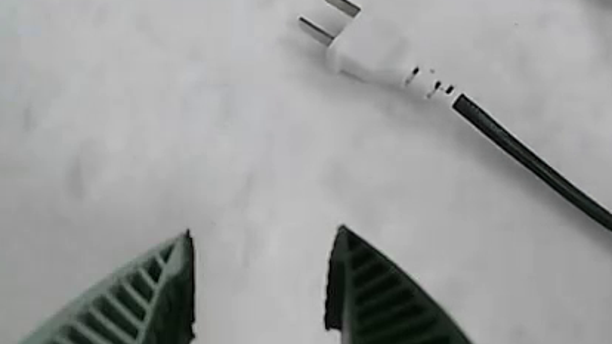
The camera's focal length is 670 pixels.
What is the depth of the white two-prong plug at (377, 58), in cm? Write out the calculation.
Actual size: about 1.7 cm
Edges: (366, 82), (394, 25)
Size in the image = sqrt((394 - 366)^2 + (82 - 25)^2) = 64 px
Depth = focal length * actual size / size in the image = 670 * 1.7 / 64 = 17.8 cm
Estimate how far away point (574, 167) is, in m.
0.170
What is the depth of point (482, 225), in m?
0.167
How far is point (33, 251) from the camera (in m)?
0.175
